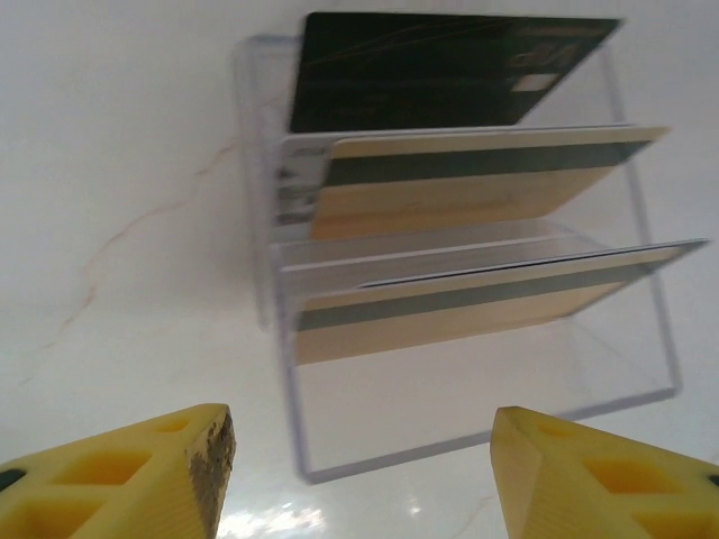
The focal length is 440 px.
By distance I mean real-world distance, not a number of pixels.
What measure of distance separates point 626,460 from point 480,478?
4.65 inches

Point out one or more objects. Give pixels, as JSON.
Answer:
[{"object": "clear tray", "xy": [629, 338]}]

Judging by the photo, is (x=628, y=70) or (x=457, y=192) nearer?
(x=457, y=192)

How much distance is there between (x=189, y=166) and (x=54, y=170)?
1.53 inches

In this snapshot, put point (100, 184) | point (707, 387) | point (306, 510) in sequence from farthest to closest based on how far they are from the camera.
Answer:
point (707, 387) → point (306, 510) → point (100, 184)

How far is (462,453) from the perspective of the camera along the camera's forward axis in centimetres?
17.2

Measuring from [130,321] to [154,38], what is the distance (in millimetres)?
90

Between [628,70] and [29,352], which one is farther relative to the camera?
[628,70]

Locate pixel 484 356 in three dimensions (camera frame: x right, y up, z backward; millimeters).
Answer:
(50, -34, -173)

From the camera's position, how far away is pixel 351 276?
0.515 ft

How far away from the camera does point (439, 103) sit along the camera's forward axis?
0.132 m

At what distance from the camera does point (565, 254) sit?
180 millimetres

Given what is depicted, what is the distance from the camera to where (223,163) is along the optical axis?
14.5cm

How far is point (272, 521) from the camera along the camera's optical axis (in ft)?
0.507

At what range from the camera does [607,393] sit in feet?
0.620

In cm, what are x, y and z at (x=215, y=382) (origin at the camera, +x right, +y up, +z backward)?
(-4.8, -3.8, -14.8)

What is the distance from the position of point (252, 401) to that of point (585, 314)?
13.9cm

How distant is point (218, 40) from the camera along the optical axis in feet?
0.470
